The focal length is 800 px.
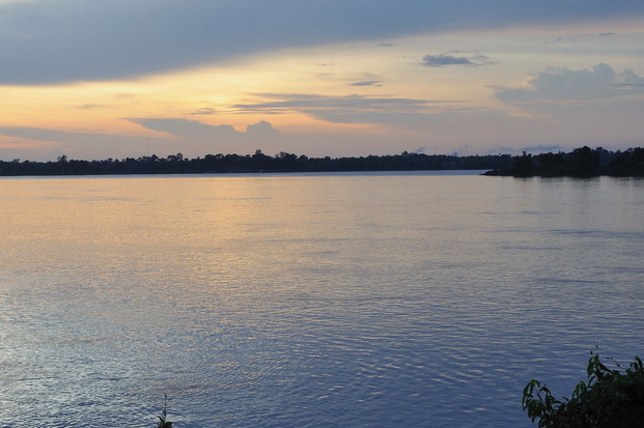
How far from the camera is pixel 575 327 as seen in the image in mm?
42758

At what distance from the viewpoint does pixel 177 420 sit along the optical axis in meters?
28.9

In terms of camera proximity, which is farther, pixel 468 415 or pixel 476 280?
pixel 476 280

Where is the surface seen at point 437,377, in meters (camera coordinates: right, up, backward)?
(4.79, -6.87, -33.93)

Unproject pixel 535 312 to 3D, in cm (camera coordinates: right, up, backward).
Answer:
(1212, -564, -4676)

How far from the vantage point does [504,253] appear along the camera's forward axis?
7366 centimetres

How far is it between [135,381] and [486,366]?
50.2ft

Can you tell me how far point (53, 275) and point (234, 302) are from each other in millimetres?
19411

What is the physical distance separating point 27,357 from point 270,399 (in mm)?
13557

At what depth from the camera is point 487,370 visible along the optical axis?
3503 centimetres

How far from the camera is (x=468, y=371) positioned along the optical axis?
34.9 meters

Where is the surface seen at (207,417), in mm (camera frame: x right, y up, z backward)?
(-4204, -7503, -29188)

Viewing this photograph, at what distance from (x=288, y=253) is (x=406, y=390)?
4523cm

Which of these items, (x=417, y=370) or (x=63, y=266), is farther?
(x=63, y=266)

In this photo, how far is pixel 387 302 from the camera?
50.3 metres

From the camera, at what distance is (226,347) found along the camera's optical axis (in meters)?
40.0

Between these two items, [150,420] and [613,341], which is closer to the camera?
[150,420]

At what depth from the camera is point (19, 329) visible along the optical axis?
4326cm

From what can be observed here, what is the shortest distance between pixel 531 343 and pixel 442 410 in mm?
11236

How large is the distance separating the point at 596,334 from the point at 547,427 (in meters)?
31.3

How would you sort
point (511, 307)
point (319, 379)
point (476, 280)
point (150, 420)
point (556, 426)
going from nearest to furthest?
point (556, 426), point (150, 420), point (319, 379), point (511, 307), point (476, 280)

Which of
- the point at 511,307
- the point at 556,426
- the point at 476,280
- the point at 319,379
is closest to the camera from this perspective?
the point at 556,426

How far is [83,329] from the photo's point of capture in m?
43.4
